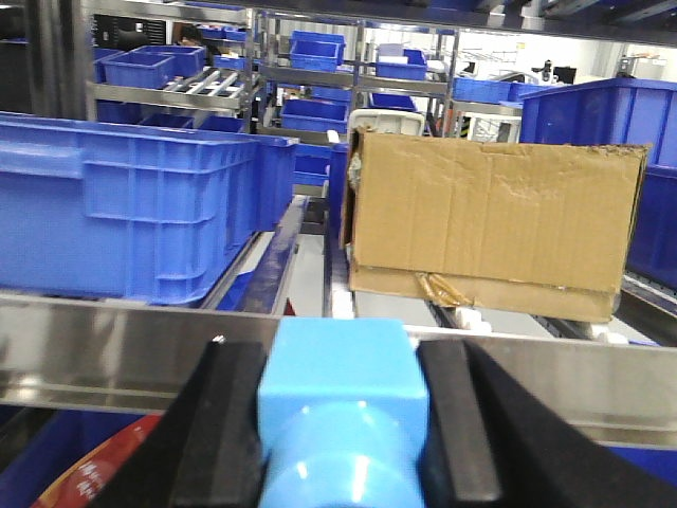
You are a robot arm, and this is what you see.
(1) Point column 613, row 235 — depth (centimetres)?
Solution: 57.9 cm
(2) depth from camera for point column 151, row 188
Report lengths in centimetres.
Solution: 48.8 cm
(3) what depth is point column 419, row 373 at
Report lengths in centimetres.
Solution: 9.5 cm
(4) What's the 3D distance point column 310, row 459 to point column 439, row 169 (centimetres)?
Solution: 53.9 cm
